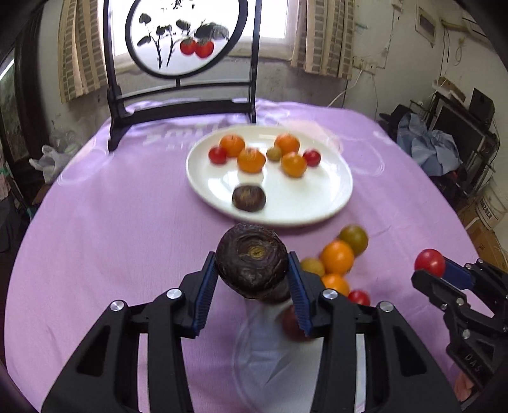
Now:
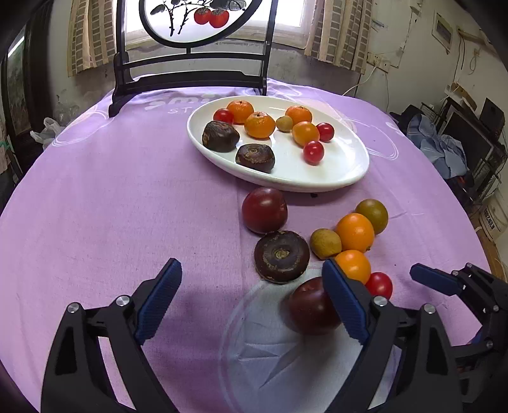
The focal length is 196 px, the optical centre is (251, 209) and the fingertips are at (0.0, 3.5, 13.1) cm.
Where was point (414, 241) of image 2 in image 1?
[397, 254]
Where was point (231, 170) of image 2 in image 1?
[229, 213]
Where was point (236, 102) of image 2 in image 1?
[227, 137]
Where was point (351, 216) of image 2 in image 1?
[334, 244]
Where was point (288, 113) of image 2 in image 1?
[277, 142]
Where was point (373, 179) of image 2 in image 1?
[359, 198]
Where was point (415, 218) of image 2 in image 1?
[399, 231]
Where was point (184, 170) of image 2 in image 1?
[188, 210]
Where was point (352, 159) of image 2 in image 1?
[338, 186]
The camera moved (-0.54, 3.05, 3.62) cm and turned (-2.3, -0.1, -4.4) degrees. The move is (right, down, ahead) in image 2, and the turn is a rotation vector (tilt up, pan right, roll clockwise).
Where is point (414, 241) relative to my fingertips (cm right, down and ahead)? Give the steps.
Match in image 1: (397, 254)
Lens distortion: too large to triangulate
Depth by eye ≈ 18.4 cm
Right of the camera ≈ 21.1 cm
Down from the camera ≈ 4.1 cm
Offset = (right, down, depth) − fingertips = (21.1, 4.1, 18.4) − (0.0, 3.5, 13.1) = (21.1, 0.6, 5.3) cm
Between the fingers? no
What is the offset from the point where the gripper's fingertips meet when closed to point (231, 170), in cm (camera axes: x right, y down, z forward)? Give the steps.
Match in image 1: (229, 213)
Lens distortion: small
Without the rotation = (229, 213) rotated by (2.3, 0.1, 4.4) degrees = (229, 203)
Shift in y = 203 − 170 = 33 px
Pixels from centre = 203 − 209 = -6 px
Depth = (focal length × move down − pixels from centre × move ahead) ÷ shift = (196 × 3.05 − (-6) × 3.62) ÷ 33 = (597.8 − (-21.72)) ÷ 33 = 619.52 ÷ 33 = 18.8 cm
Right of the camera = (x − centre x) × depth ÷ focal length = (231 − 251) × 18.8 ÷ 196 = -1.9 cm
Down from the camera = (y − centre y) × depth ÷ focal length = (170 − 209) × 18.8 ÷ 196 = -3.7 cm
Offset = (right, down, depth) − fingertips = (-1.9, -3.7, 18.8) − (0.0, 3.5, 13.1) = (-1.9, -7.2, 5.7) cm
Between the fingers? no
